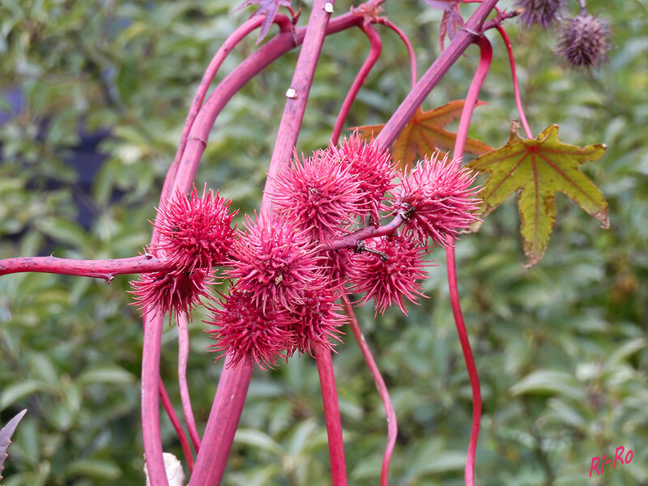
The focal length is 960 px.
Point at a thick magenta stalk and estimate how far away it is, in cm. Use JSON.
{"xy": [358, 79], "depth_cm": 39.5}
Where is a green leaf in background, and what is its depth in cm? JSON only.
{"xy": [548, 384], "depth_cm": 66.1}
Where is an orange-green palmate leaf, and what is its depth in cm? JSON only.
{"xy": [540, 183], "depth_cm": 42.7}
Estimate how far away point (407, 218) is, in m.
0.32
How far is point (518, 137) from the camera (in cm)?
40.2
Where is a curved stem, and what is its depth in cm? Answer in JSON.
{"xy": [203, 93], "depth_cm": 37.9}
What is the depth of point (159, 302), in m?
0.32
